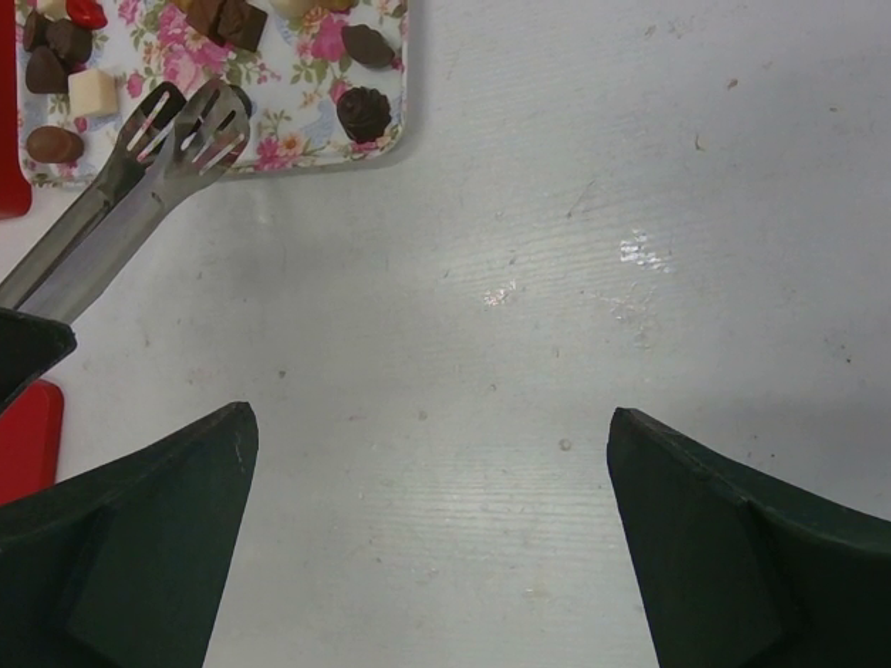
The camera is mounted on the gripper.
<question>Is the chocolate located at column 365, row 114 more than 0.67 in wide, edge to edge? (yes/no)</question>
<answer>Yes</answer>
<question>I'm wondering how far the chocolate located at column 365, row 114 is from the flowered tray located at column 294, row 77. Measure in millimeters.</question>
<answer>63 mm</answer>
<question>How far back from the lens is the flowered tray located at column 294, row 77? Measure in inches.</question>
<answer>14.0 in</answer>
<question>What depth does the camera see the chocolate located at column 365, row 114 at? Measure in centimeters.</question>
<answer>32.5 cm</answer>
